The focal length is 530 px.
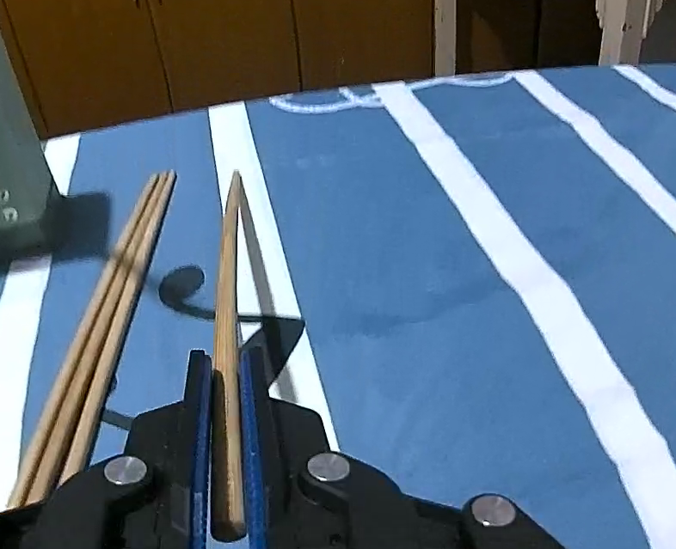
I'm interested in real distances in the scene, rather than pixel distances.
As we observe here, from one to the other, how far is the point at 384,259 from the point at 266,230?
0.068 m

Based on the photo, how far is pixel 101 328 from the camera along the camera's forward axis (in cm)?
23.4

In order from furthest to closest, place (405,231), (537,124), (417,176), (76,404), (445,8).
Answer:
(445,8), (537,124), (417,176), (405,231), (76,404)

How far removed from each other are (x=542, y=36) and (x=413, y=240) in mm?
1623

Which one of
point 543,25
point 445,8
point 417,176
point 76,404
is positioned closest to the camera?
point 76,404

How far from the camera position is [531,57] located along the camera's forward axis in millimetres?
1613

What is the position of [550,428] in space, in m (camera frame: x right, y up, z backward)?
(0.090, -0.064, -0.202)

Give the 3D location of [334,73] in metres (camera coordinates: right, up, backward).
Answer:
(0.006, 0.586, -1.487)

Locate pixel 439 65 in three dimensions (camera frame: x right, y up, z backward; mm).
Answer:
(319, 598, -1461)

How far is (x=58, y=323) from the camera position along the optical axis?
243mm

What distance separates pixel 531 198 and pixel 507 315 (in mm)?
99

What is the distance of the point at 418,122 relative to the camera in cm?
37.3

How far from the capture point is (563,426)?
20.2 cm

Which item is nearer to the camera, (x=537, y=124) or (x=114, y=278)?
(x=114, y=278)

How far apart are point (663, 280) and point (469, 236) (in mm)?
118

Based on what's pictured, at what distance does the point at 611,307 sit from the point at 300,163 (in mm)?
208

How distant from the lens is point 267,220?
29.9cm

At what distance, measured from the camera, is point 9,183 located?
9.60 inches

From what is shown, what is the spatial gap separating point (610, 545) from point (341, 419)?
0.123 m

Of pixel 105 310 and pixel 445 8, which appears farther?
pixel 445 8

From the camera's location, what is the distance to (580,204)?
30.5cm

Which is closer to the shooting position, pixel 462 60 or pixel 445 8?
pixel 445 8

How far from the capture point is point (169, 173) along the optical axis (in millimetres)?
330
